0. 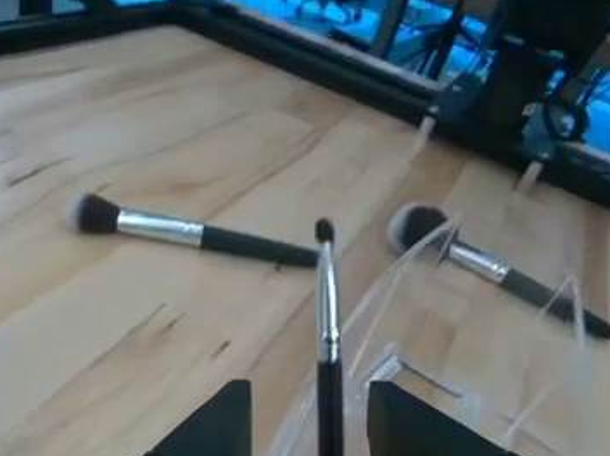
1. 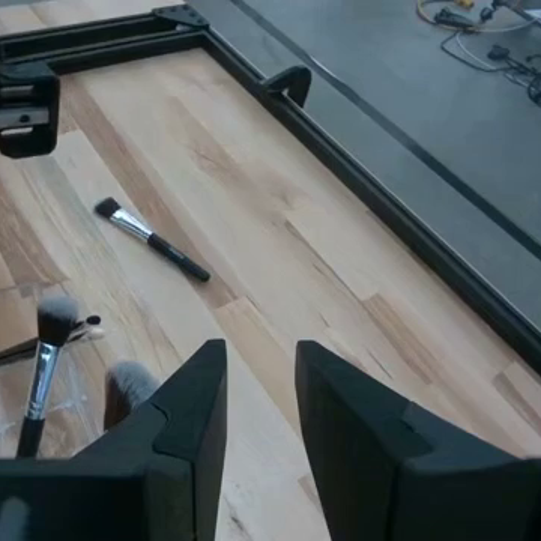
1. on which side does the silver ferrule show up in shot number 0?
Left
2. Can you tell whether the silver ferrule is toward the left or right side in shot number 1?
Left
